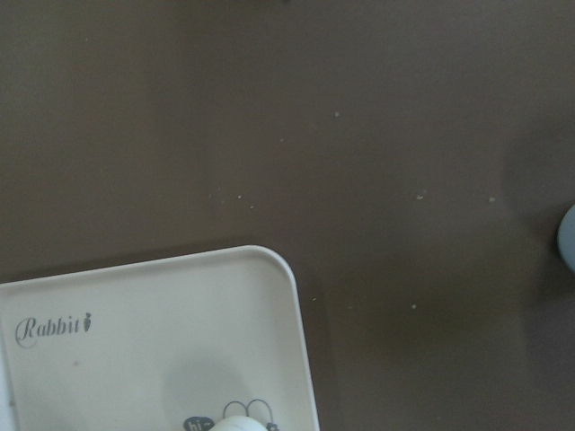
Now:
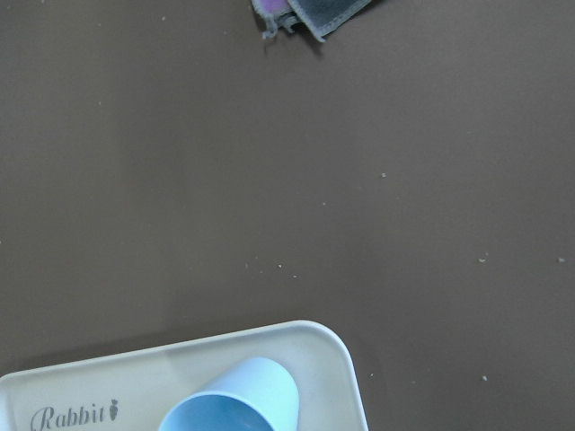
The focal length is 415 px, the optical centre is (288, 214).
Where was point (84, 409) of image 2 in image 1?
[61, 320]
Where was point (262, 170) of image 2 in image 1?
[228, 106]
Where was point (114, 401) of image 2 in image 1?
[88, 314]
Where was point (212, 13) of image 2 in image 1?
out of view
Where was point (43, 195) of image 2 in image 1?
[33, 124]
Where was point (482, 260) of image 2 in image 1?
[419, 197]
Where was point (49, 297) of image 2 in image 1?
[36, 218]
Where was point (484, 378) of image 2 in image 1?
[415, 305]
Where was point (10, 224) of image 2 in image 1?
[3, 151]
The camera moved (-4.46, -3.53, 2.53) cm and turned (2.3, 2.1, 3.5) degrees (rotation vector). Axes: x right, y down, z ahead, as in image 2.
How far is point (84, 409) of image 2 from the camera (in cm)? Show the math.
Same point in image 1: (61, 320)
Lens distortion: small
Corrected for the turn = (61, 320) rotated by (-2.3, -2.1, -3.5) degrees = (46, 355)
Parallax in y = 355 - 409 = -54 px
Pixels from centre = 355 - 214 = 141 px
Depth = (focal length * move down - pixels from centre * move ahead) / parallax = (415 * (-3.53) - 141 * 2.53) / (-54) = (-1464.95 - 356.73) / (-54) = -1821.68 / (-54) = 33.7 cm
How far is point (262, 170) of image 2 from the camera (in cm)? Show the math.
Same point in image 1: (228, 106)
Lens distortion: small
Corrected for the turn = (228, 106) rotated by (-2.3, -2.1, -3.5) degrees = (207, 127)
Parallax in x = 207 - 262 = -55 px
Pixels from centre = 207 - 288 = -81 px
Depth = (focal length * move right - pixels from centre * move ahead) / parallax = (415 * (-4.46) - (-81) * 2.53) / (-55) = (-1850.9 - (-204.93)) / (-55) = -1645.97 / (-55) = 29.9 cm
